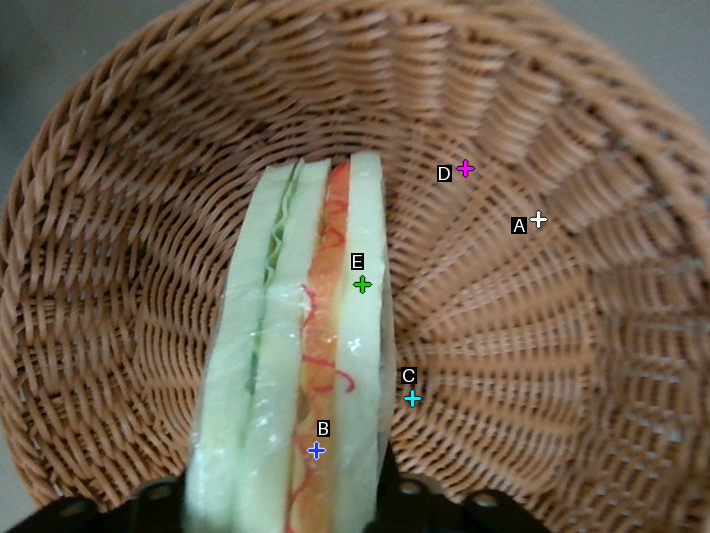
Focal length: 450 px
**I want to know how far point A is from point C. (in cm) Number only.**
9.4

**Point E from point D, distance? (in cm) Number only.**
8.3

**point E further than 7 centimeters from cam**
yep

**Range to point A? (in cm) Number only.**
18.0

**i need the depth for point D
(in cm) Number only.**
18.1

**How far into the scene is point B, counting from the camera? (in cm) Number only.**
10.7

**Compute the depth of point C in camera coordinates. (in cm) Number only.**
20.1

